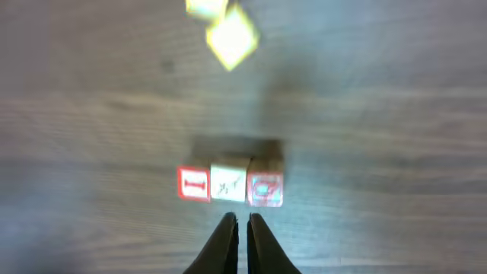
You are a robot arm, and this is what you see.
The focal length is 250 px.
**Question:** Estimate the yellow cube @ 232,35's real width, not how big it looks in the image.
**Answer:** Around 3.4 cm across.

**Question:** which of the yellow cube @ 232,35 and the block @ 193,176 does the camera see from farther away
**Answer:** The block, it's more distant.

